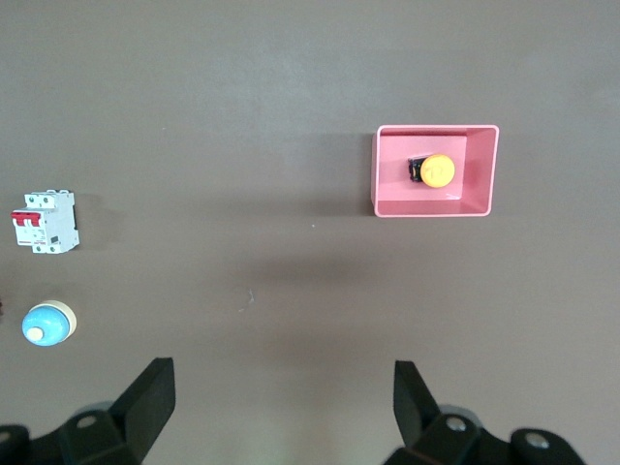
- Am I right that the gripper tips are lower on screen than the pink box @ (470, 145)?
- Yes.
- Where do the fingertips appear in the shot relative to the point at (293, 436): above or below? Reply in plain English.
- In the shot, the fingertips are above the point at (293, 436).
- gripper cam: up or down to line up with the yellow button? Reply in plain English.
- Go up.
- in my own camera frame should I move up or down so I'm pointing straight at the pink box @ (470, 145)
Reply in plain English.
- Go up.
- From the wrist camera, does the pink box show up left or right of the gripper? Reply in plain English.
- From what I can see, right.
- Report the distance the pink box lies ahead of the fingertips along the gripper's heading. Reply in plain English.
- That'd be 349 millimeters.
